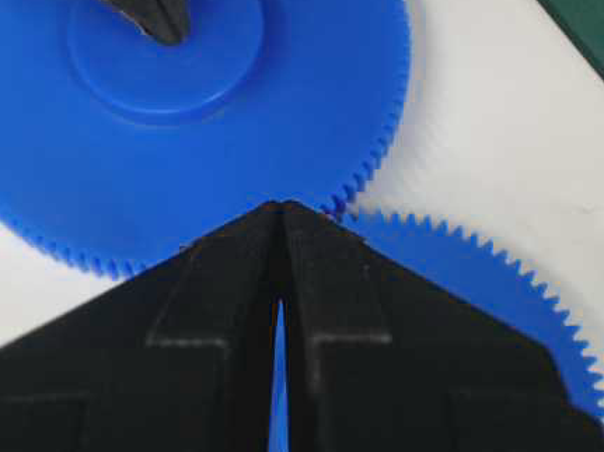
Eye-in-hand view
How far away from the viewer does the spot at pixel (508, 379) sit? approx. 8.2 cm
Estimate how far from the lens the small gear located at (482, 276) is. approx. 27.4 cm
If you measured from the camera, would the spot at pixel (131, 294) or the spot at pixel (98, 221) be closer? the spot at pixel (131, 294)
Depth reading at the large gear located at (13, 149)? approx. 28.3 cm
If you measured from the camera, would the spot at pixel (478, 413) or the spot at pixel (498, 72) be closer? the spot at pixel (478, 413)
